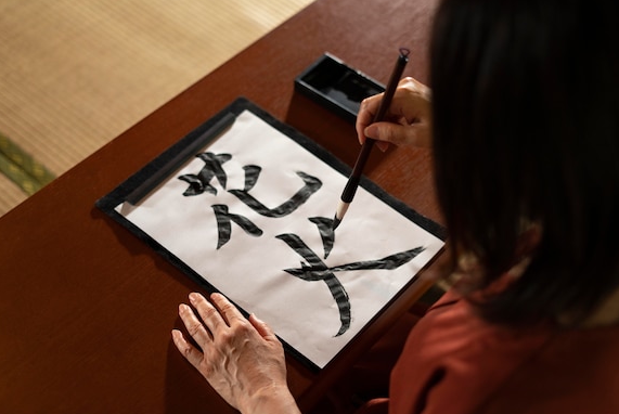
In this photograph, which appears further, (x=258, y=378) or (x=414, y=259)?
(x=414, y=259)

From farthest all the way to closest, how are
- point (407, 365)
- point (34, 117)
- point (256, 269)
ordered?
point (34, 117), point (256, 269), point (407, 365)

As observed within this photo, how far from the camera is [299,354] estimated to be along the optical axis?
0.78 metres

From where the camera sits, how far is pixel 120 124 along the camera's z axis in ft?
5.47

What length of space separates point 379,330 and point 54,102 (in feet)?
3.92

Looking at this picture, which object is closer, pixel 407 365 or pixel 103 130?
pixel 407 365

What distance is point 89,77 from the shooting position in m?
1.72

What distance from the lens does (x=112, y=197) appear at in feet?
2.88

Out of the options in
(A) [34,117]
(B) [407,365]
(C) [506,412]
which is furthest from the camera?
(A) [34,117]

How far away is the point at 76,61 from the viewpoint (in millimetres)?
1742

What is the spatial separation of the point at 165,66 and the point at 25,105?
0.37 meters

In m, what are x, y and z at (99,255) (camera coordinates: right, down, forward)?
(-0.27, 0.06, 0.83)

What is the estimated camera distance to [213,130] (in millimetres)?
960

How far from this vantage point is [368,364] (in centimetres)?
95

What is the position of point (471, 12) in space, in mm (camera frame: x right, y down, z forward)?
(110, -133, 450)

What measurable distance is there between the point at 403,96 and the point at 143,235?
1.29 feet

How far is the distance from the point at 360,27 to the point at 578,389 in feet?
2.39

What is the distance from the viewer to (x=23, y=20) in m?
1.81

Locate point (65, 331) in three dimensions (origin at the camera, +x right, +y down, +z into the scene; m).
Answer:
(-0.29, 0.15, 0.77)

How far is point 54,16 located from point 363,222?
1.32 m

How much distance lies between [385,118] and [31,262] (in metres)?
0.50

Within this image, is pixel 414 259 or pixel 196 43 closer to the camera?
pixel 414 259

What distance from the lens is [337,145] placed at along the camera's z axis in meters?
0.97
